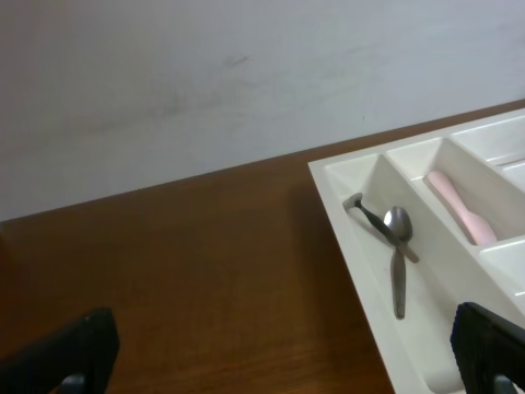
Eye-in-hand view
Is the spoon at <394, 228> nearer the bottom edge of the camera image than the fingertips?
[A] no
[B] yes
[A]
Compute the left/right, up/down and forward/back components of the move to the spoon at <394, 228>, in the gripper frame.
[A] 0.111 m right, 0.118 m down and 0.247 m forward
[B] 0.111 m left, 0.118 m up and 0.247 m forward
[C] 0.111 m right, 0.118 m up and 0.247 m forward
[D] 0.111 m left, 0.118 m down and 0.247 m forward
[A]
